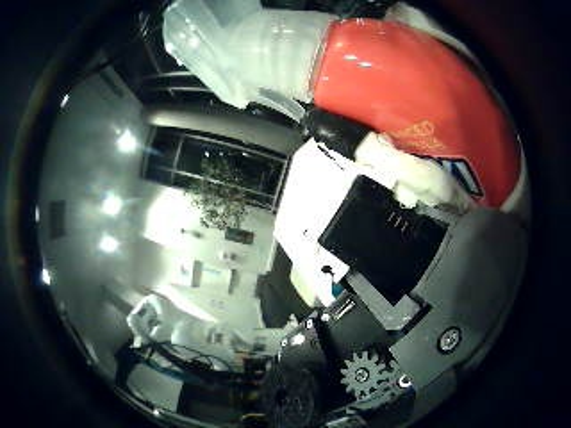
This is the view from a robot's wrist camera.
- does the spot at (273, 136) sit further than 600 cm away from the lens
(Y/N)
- N
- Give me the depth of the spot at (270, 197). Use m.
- 3.815 m
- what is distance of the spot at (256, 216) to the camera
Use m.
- 3.487 m
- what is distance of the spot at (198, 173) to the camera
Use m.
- 3.207 m
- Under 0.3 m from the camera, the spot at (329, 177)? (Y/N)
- N
